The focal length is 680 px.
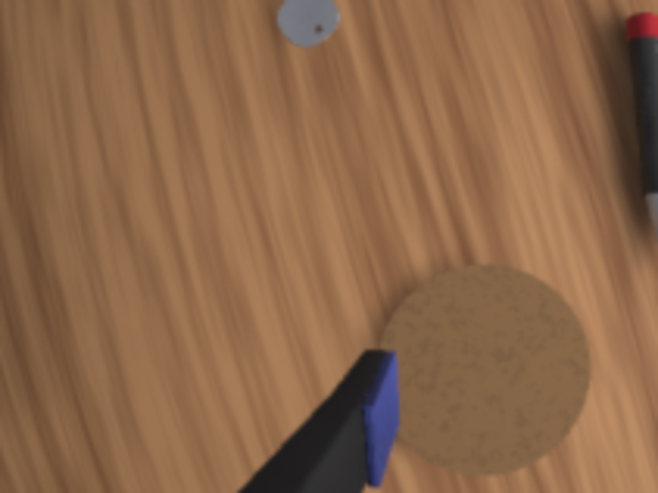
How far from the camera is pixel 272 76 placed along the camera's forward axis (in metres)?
0.323

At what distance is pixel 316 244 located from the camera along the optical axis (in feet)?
1.038

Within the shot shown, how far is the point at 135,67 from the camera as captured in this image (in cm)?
33.2

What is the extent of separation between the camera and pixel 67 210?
33.4 cm

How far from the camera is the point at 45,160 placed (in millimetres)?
337

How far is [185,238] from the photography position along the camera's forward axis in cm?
32.5

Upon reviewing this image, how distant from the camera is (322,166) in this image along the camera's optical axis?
318 mm

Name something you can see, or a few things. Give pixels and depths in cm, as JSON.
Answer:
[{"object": "key", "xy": [304, 14], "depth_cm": 31.9}, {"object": "marker", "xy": [653, 126], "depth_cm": 28.3}, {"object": "coaster", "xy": [488, 369], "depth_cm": 30.0}]

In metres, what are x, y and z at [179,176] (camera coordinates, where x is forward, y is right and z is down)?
(0.327, -0.073, -0.033)

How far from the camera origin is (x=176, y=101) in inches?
12.94
